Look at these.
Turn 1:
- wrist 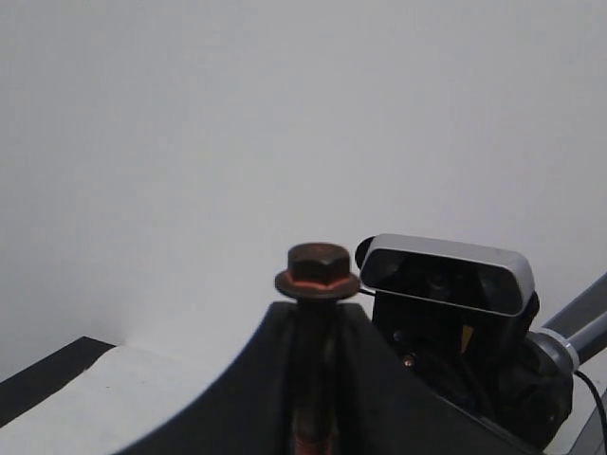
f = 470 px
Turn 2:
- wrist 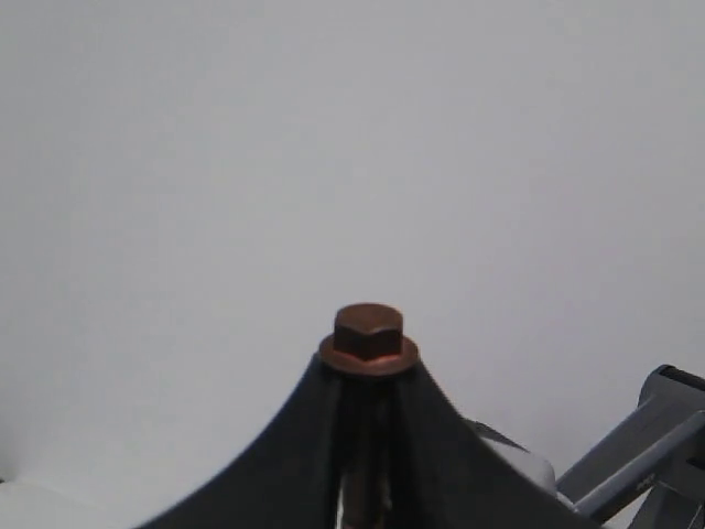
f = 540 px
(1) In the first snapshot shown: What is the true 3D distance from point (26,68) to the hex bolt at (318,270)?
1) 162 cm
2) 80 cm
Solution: 2)
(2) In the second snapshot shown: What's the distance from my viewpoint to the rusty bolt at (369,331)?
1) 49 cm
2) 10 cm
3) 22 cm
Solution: 2)
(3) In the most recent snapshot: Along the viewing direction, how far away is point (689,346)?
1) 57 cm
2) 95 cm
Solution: 1)
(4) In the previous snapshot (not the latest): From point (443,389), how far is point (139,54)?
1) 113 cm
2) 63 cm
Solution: 2)
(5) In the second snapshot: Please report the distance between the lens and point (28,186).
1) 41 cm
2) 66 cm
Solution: 2)
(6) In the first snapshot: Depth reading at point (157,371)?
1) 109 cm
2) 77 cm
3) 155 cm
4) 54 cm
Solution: 2)
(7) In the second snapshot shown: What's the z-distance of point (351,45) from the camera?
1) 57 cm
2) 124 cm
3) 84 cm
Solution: 1)
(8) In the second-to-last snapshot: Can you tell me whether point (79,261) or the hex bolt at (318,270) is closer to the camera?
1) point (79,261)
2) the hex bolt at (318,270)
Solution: 2)
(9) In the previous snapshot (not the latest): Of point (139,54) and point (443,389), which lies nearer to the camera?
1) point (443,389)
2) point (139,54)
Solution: 1)
